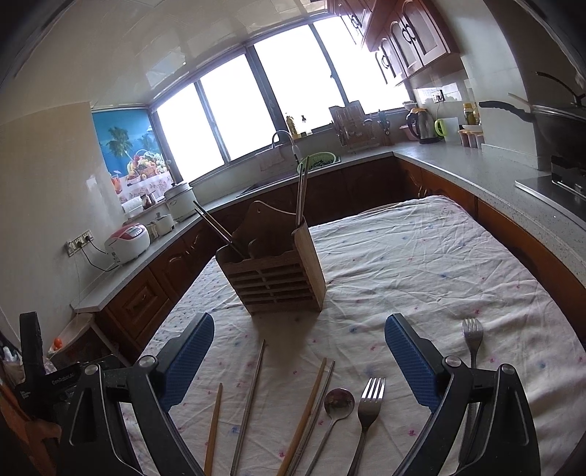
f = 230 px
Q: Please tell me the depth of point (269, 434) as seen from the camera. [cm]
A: 19.4 cm.
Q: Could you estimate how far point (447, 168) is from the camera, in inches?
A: 24.1 in.
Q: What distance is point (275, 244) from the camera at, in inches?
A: 14.7 in.
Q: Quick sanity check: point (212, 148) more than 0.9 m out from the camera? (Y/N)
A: Y.
